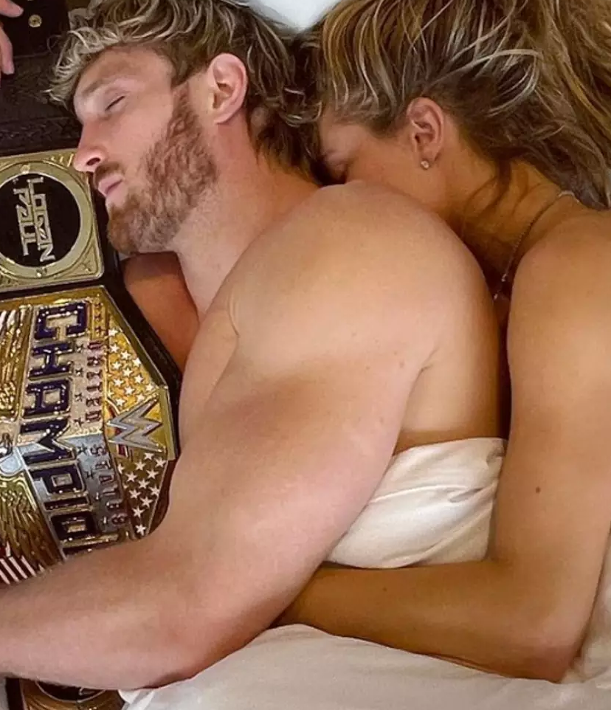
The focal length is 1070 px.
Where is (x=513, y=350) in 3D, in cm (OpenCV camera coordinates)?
(18, 0, 94)

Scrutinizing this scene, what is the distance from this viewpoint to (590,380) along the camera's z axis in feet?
2.95

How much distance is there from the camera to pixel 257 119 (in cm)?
121

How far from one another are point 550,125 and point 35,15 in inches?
23.7

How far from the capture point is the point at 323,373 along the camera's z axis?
90cm

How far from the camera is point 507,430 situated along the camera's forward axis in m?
1.04

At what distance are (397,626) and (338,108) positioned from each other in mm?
603

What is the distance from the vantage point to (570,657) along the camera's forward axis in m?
0.88

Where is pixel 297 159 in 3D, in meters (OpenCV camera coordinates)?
(-0.01, -0.22, 1.22)

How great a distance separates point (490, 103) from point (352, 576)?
0.55m

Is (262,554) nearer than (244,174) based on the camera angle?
Yes

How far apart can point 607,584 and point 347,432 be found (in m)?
0.25

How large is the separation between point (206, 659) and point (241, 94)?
0.60 m

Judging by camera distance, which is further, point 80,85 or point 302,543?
point 80,85

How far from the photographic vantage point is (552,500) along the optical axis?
88 centimetres

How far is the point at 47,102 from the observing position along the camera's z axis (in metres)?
1.22

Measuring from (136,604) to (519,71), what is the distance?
69 cm

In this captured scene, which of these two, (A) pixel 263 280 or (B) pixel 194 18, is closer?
(A) pixel 263 280

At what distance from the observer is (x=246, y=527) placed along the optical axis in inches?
34.4

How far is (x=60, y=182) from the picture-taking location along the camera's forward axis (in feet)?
3.94

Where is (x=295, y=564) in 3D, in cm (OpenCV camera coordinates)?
(-1, 17, 90)
